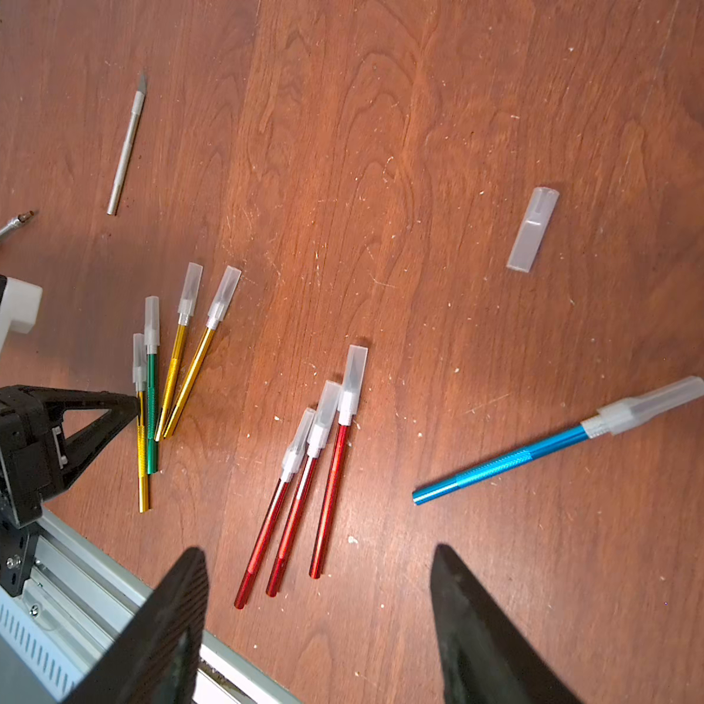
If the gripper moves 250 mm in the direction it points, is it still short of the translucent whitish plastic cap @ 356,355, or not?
no
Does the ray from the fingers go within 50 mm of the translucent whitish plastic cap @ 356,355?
yes
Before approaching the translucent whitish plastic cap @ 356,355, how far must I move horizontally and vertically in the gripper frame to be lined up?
right by 22 mm, down by 30 mm
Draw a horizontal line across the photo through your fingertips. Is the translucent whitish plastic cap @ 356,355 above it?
yes
